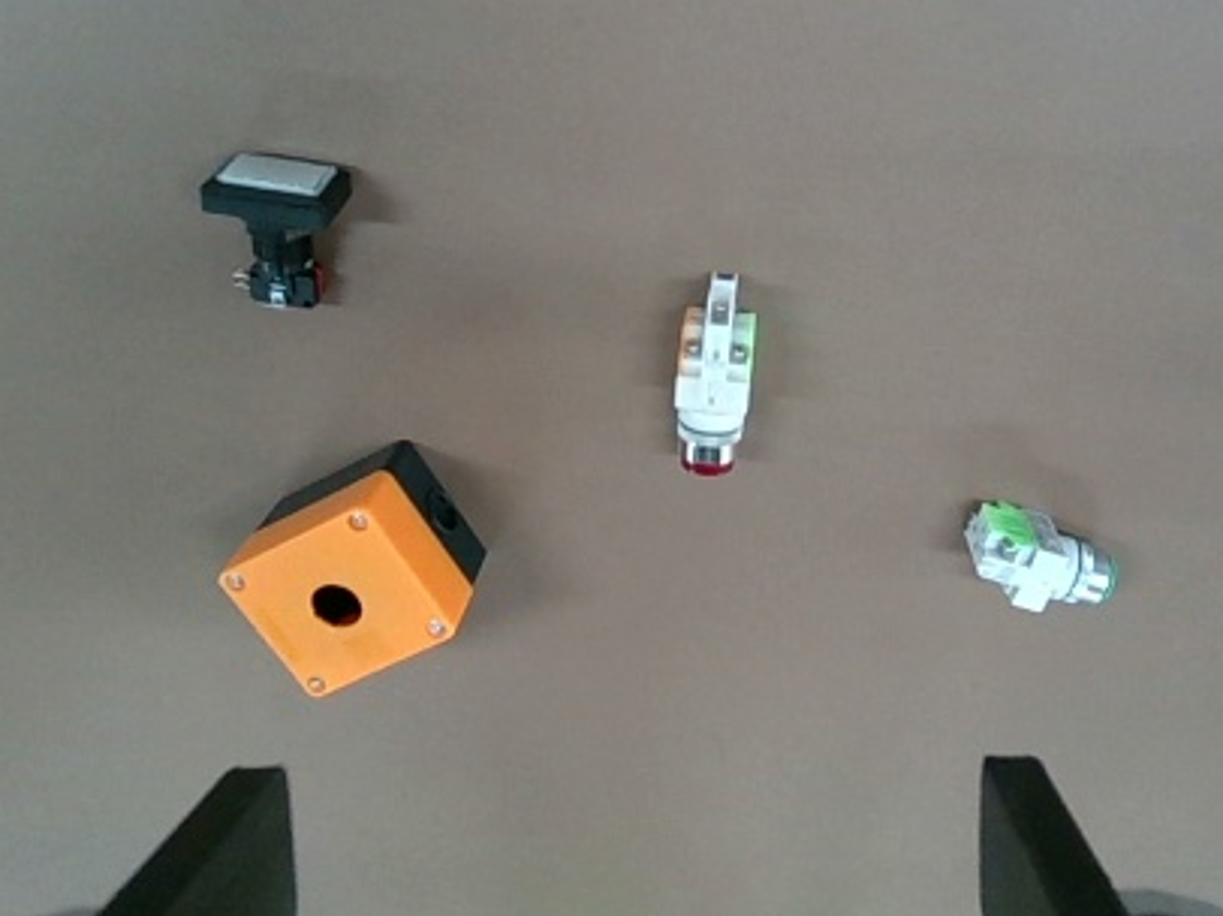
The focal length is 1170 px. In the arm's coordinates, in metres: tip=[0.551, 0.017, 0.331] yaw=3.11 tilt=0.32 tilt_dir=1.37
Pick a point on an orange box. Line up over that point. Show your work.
Orange box: at (356, 577)
Where the gripper would land: (735, 176)
Offset right in the image ≈ -0.156 m
Offset up in the image ≈ -0.151 m
Image right, in the arm's axes = (cos(yaw), sin(yaw)) = (cos(3.11), sin(3.11)) = (-1.000, 0.032)
Image up, in the arm's axes = (-sin(yaw), cos(yaw)) = (-0.032, -1.000)
Move = offset right × image right + offset up × image up = -0.156 × (-1.000, 0.032) + (-0.151) × (-0.032, -1.000) = (0.161, 0.146) m
Target = tip + move = (0.551, 0.017) + (0.161, 0.146) = (0.712, 0.163) m
Length of the move = √(0.161² + 0.146²) = 0.217 m
Already lined up (within 0.02 m)? 0.217 ≥ 0.02, so no
